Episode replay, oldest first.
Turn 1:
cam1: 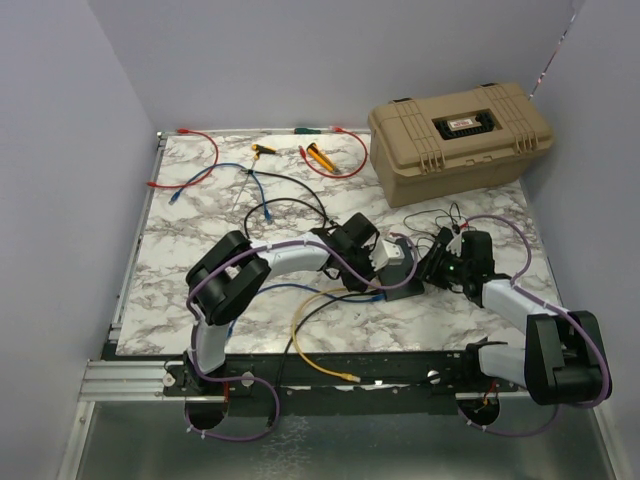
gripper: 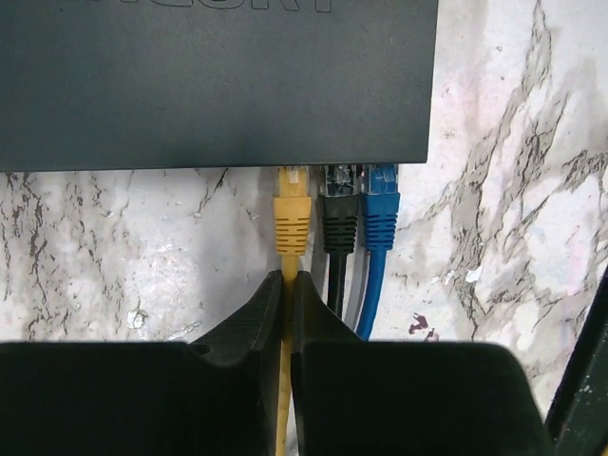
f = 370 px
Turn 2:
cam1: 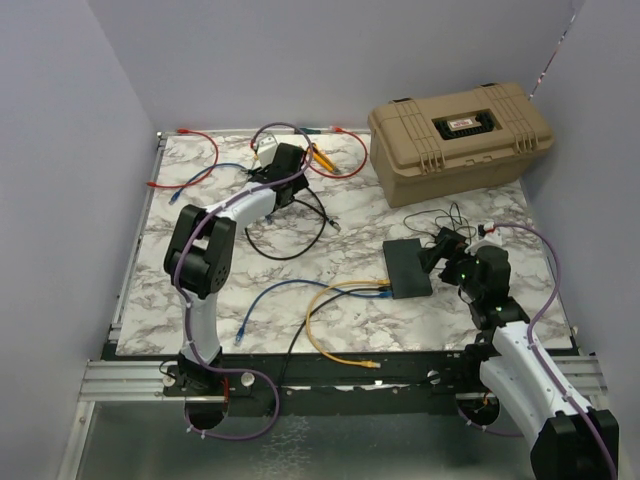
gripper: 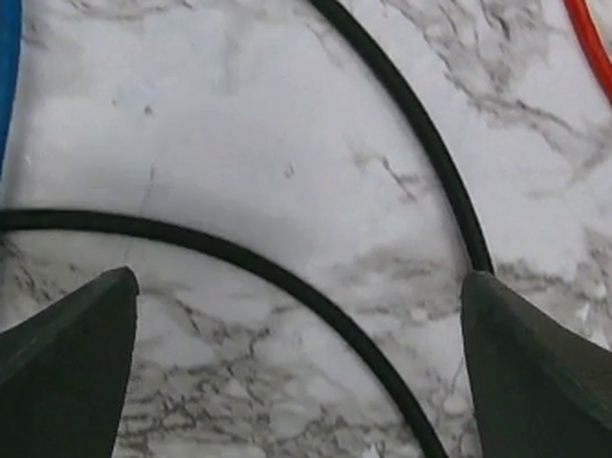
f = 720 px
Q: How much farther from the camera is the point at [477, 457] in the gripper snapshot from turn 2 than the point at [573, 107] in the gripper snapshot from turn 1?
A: 3.0 inches
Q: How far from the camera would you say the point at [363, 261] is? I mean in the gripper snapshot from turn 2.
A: 8.7 inches
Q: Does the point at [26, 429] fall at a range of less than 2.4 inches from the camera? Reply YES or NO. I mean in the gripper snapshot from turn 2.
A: NO
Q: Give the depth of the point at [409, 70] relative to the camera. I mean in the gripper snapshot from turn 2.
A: 8.7 inches
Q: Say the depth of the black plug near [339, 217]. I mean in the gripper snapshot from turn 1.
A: 5.3 inches
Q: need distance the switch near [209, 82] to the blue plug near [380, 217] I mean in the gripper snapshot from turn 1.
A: 2.9 inches
